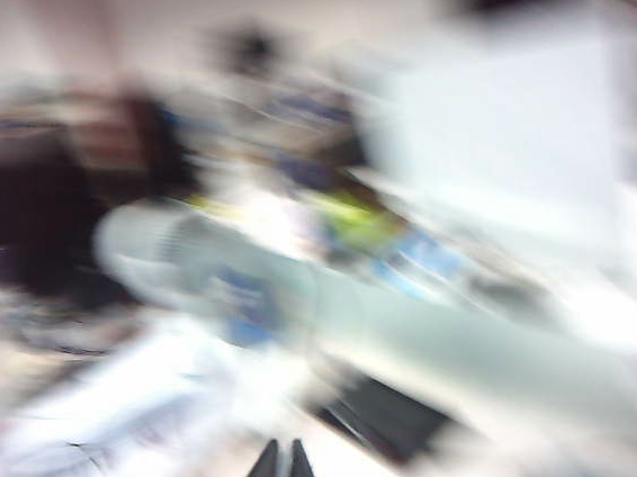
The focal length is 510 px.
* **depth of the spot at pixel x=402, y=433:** 0.628 meters
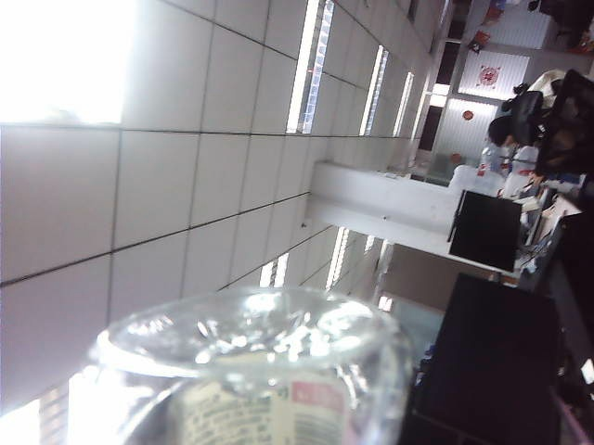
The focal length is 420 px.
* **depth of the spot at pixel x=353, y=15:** 3.797 meters
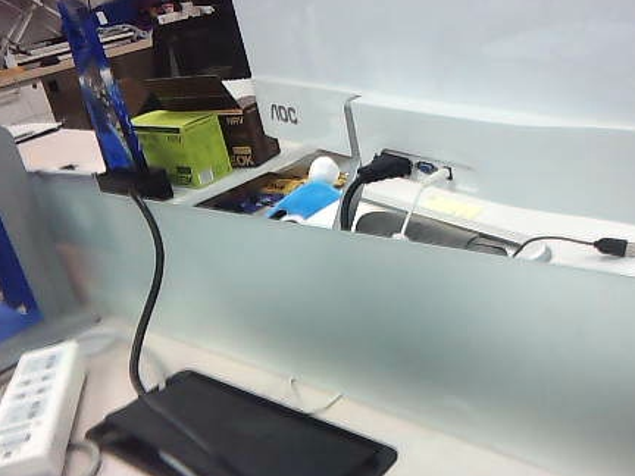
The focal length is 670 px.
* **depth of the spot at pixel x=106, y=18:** 4.032 meters
